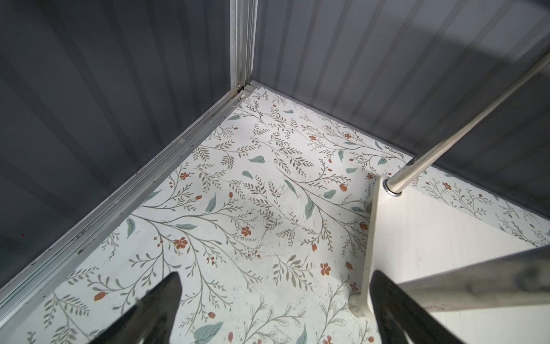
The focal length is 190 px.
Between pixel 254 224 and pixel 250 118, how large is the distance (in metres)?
0.23

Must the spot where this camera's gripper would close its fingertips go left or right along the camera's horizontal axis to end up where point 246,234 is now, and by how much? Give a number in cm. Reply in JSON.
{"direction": "left", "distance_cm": 4.3}

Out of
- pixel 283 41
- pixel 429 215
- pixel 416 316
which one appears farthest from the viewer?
pixel 283 41

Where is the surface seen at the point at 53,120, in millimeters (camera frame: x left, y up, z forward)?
(257, 55, 224)

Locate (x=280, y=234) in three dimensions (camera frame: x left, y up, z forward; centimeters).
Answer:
(-0.8, -9.1, 30.1)

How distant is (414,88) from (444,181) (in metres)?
0.21

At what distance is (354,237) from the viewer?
32.1 centimetres

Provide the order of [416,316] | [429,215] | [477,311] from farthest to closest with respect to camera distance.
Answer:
[429,215], [477,311], [416,316]

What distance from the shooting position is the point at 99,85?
0.827 ft

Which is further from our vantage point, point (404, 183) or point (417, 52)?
point (417, 52)

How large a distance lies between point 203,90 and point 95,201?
0.29m

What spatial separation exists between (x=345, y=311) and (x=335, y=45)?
0.46 meters

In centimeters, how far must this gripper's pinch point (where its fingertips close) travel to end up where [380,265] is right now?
19.8

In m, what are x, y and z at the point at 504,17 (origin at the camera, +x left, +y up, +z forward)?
(-0.354, 0.223, 0.299)

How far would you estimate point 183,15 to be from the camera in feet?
1.06

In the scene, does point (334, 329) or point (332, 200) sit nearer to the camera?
point (334, 329)

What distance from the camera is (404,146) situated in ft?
1.65

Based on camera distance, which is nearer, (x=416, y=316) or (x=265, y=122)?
(x=416, y=316)

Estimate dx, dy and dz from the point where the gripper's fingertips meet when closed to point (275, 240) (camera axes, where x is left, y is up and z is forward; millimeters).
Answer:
(0, -47, 200)

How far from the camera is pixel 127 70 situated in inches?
10.88

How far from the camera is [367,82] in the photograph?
17.44 inches

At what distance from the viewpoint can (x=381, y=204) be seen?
0.29 m

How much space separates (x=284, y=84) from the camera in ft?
1.75

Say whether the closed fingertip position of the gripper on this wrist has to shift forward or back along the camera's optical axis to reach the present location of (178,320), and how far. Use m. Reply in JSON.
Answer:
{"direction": "forward", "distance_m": 0.129}

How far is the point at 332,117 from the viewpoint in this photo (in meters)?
0.53

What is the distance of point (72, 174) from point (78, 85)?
0.378 feet

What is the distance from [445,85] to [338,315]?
1.447 feet
